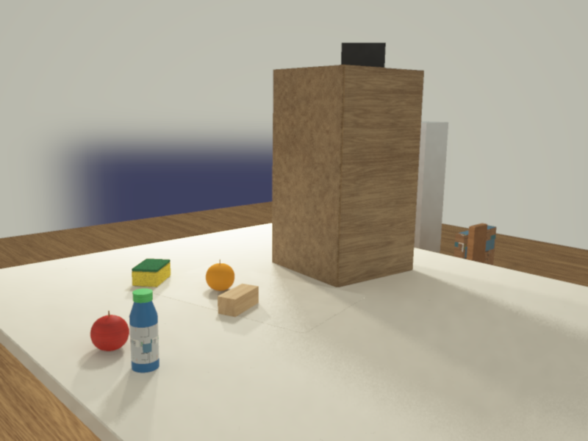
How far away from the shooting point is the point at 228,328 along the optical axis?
106.0 centimetres

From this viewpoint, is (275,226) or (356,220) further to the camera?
(275,226)

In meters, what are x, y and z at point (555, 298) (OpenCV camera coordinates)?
(0.572, 0.170, 1.256)

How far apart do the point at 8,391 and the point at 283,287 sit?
68.50 inches

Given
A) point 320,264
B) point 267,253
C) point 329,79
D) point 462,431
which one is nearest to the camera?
point 462,431

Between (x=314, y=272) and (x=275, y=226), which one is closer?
(x=314, y=272)

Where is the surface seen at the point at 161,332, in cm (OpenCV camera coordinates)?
(-23.9, 20.2, 103.5)

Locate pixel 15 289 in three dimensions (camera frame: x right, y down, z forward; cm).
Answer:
(-60.9, 15.2, 125.7)

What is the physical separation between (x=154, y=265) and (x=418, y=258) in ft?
2.32

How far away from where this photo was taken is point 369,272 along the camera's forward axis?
135.9 cm

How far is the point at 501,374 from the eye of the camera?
0.89m

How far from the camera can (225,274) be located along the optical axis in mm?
1243

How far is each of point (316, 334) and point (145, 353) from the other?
0.31 metres

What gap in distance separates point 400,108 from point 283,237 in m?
0.43

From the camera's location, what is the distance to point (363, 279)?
1.35 metres

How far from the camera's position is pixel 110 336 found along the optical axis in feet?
3.04

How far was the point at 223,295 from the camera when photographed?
112.7 centimetres

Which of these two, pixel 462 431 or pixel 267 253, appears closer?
pixel 462 431

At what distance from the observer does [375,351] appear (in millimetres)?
968

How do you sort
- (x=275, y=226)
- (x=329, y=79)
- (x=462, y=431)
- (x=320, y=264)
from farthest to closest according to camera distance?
1. (x=275, y=226)
2. (x=320, y=264)
3. (x=329, y=79)
4. (x=462, y=431)

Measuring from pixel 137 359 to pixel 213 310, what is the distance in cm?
28.6

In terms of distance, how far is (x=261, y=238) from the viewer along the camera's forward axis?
1773mm

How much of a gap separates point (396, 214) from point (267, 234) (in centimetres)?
56.3
